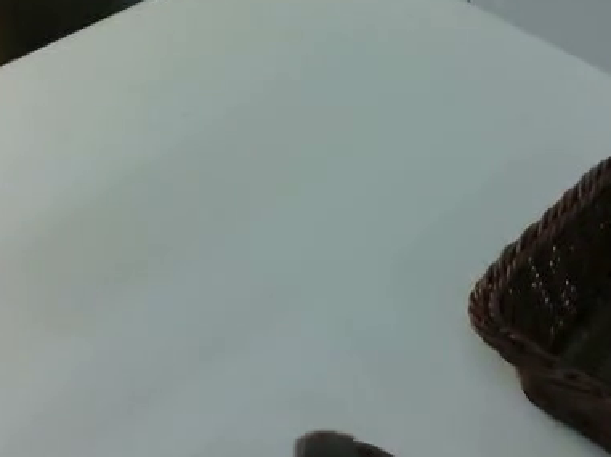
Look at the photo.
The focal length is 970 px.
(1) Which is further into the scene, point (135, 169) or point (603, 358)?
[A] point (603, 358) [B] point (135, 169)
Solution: [B] point (135, 169)
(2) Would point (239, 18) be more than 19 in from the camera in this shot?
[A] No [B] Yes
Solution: [B] Yes
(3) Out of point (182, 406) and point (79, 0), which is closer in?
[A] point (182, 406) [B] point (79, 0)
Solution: [A] point (182, 406)
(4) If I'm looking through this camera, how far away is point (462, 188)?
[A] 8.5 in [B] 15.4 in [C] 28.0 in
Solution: [C] 28.0 in
